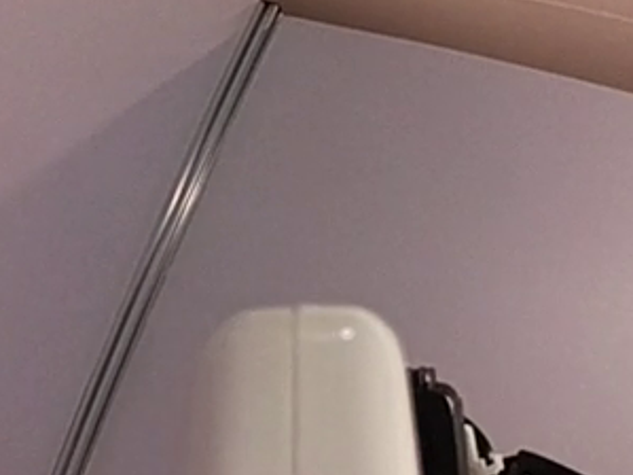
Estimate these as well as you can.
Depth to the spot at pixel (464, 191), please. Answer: In this image, the depth of the spot at pixel (464, 191) is roughly 0.869 metres.
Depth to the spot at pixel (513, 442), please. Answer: In this image, the depth of the spot at pixel (513, 442) is roughly 0.763 metres.
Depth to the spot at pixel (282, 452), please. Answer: In this image, the depth of the spot at pixel (282, 452) is roughly 0.073 metres.
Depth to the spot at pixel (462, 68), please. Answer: In this image, the depth of the spot at pixel (462, 68) is roughly 0.916 metres.
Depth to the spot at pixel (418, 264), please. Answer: In this image, the depth of the spot at pixel (418, 264) is roughly 0.865 metres.
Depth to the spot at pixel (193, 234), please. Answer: In this image, the depth of the spot at pixel (193, 234) is roughly 0.988 metres.
